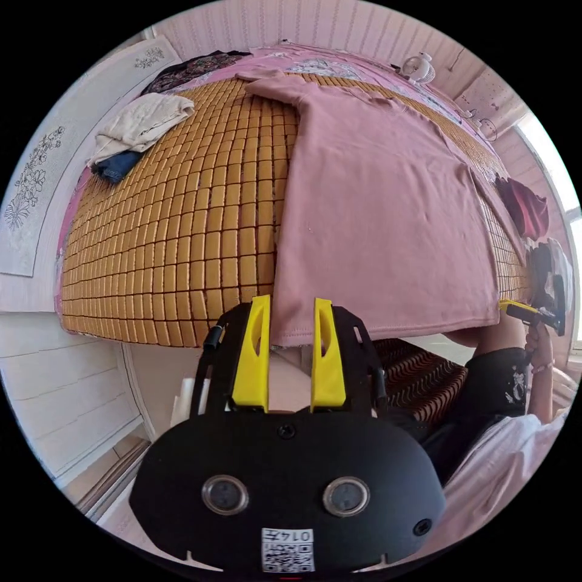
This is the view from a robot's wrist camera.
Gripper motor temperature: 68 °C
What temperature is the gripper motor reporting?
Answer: The gripper motor is reporting 68 °C.
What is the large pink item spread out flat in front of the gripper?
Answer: It is a pink top laid out flat.
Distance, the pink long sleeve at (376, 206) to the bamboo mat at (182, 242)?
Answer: roughly 0.29 m
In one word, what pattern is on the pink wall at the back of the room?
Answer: Stripes
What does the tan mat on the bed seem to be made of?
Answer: It seems to be made of small pieces of bamboo or wood.
